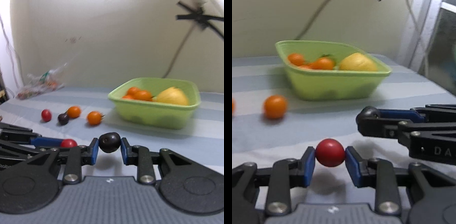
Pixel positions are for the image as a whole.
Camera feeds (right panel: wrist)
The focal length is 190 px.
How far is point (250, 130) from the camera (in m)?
0.204
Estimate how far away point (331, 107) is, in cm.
27.9
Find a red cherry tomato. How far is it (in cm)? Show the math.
Pixel: (330, 152)
Edge pixels: (330, 138), (330, 167)
Size in the image = 167 - 138 = 29 px
Physical size: about 2.3 cm
Distance from the camera = focal length * physical size / size in the image = 190 * 2.3 / 29 = 15.1 cm
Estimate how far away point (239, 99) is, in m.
0.250
